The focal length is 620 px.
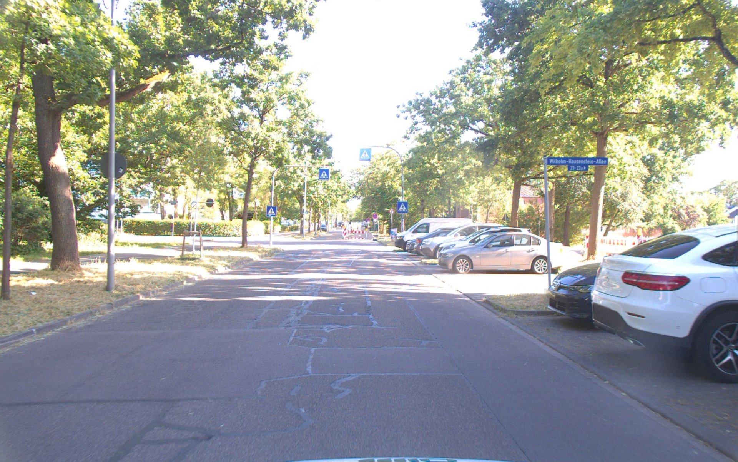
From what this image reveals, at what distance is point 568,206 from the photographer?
2457 inches

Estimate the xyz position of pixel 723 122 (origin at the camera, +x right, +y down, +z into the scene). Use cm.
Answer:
(1234, -353, 2198)

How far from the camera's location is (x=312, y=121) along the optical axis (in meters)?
37.2

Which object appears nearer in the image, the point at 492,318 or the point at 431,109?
the point at 492,318

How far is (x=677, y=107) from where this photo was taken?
20.7 meters

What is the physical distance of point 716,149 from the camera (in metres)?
23.0

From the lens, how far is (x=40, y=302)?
11.5m

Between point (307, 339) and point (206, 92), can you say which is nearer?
point (307, 339)

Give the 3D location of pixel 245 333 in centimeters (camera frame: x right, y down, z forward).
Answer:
(-186, 145, 887)

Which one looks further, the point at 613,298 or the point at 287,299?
the point at 287,299

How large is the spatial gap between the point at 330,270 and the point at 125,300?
31.6ft

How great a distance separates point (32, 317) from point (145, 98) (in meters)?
11.0

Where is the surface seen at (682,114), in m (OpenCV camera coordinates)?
(10.16, -3.56, 20.56)

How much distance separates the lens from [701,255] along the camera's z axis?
6.71m

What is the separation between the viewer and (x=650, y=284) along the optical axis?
6.71m

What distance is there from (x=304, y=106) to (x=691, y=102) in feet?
64.3

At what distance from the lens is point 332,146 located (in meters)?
38.3

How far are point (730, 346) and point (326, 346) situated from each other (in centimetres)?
464

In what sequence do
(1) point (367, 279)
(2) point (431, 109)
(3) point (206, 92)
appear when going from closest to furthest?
(1) point (367, 279) → (3) point (206, 92) → (2) point (431, 109)

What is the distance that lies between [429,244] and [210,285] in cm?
1486

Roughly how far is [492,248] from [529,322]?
1136 cm

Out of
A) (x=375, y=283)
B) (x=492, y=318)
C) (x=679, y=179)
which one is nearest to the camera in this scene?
(x=492, y=318)

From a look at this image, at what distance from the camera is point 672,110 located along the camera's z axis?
20660mm
